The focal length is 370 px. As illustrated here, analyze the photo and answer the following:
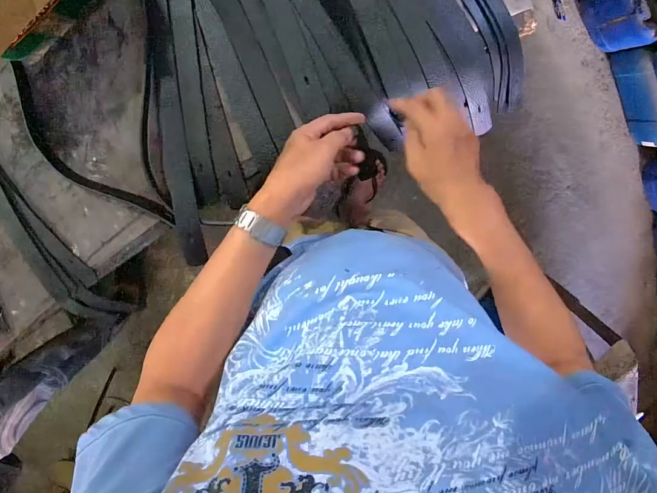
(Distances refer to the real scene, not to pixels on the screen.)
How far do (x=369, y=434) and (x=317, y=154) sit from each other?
0.896 feet

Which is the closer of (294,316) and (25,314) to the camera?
(294,316)

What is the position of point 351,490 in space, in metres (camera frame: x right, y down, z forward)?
(0.014, 0.130, 0.168)

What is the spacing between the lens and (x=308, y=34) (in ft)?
1.45

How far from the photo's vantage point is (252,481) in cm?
16.9

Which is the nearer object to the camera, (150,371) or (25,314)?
(150,371)

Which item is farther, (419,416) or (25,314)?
(25,314)

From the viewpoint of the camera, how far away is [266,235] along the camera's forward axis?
369 millimetres

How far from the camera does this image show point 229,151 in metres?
0.49

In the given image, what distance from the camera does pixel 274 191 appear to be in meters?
0.36

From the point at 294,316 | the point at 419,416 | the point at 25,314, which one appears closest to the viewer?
the point at 419,416

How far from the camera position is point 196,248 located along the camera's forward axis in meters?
0.52

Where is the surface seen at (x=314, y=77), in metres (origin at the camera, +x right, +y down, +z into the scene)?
(-0.016, -0.225, 0.460)

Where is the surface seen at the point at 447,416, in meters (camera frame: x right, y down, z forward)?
(0.080, 0.112, 0.219)

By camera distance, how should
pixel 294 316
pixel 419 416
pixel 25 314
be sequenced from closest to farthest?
pixel 419 416
pixel 294 316
pixel 25 314

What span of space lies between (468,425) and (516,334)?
0.19 metres

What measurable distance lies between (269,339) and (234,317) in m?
0.07

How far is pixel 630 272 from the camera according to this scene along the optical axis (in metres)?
1.64

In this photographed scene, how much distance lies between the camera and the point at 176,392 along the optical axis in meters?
0.31

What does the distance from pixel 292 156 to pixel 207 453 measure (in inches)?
11.27

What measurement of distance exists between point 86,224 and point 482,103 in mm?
645

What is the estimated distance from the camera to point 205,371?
0.33 m

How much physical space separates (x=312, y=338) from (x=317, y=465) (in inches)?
4.49
